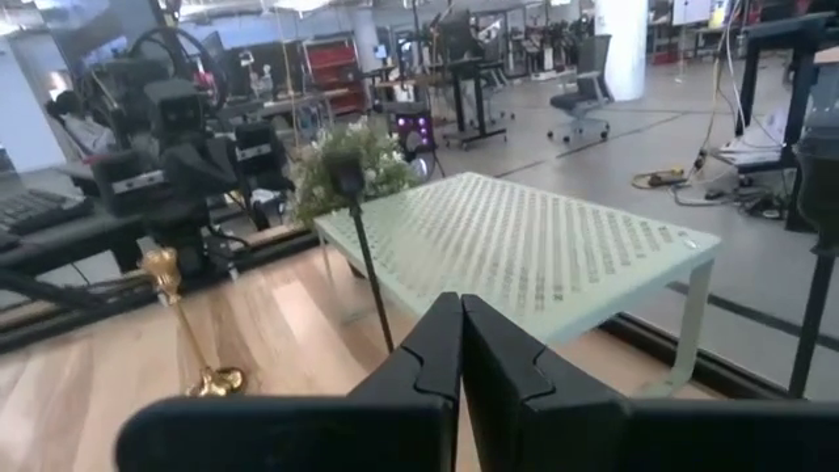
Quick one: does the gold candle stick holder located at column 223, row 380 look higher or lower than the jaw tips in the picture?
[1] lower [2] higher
1
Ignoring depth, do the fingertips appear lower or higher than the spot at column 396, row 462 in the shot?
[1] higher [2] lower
1
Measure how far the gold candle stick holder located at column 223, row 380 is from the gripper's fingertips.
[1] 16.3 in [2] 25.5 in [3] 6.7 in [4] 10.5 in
1
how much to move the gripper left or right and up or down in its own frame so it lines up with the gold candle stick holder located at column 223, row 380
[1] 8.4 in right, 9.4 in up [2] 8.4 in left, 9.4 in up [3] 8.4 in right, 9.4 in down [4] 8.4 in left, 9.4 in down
4
